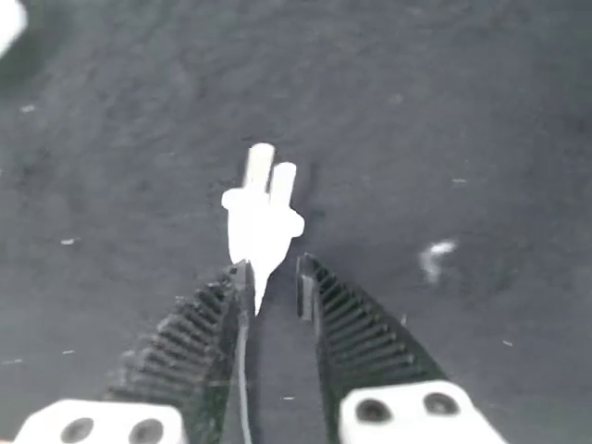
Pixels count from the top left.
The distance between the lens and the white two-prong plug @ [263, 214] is 122 millimeters.
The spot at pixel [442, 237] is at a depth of 133 millimeters.
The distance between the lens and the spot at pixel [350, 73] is 112 millimeters.
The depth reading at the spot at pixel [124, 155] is 119 millimeters.
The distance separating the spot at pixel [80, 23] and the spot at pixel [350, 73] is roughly 70 millimeters.
